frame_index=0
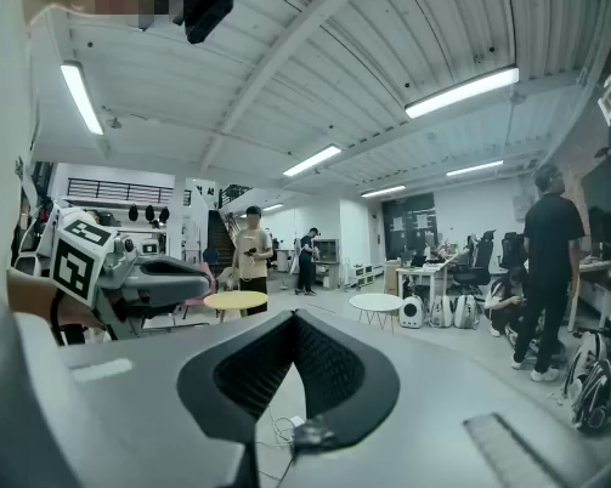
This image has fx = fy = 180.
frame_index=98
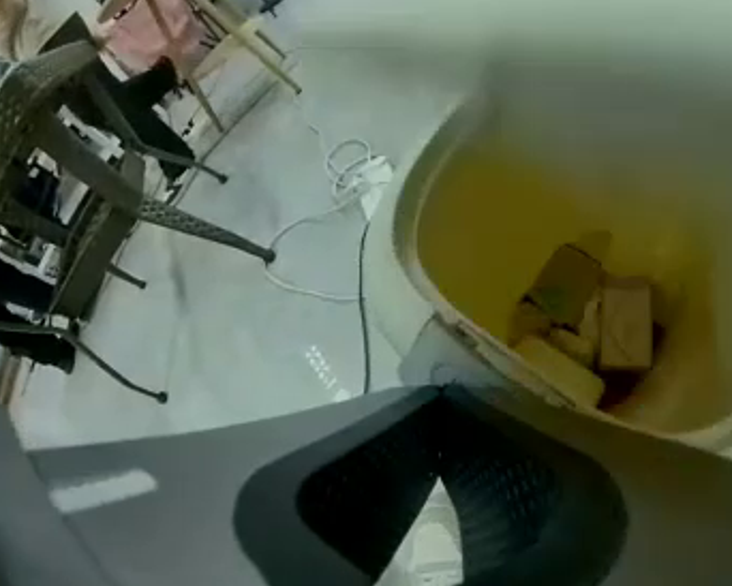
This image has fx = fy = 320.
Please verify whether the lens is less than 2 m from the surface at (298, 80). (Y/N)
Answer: Y.
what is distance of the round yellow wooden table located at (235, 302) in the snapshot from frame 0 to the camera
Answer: Approx. 1.52 m.
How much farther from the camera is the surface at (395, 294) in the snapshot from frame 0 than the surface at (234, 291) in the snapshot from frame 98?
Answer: 1.89 m.
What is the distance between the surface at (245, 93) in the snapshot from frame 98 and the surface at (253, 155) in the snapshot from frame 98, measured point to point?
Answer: Approx. 0.64 m.
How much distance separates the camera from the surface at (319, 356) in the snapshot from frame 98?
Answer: Approx. 0.65 m.
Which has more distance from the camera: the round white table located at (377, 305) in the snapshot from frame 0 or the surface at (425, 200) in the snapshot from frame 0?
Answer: The surface at (425, 200) in the snapshot from frame 0.
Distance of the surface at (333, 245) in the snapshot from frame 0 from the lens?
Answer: Approx. 4.83 m.
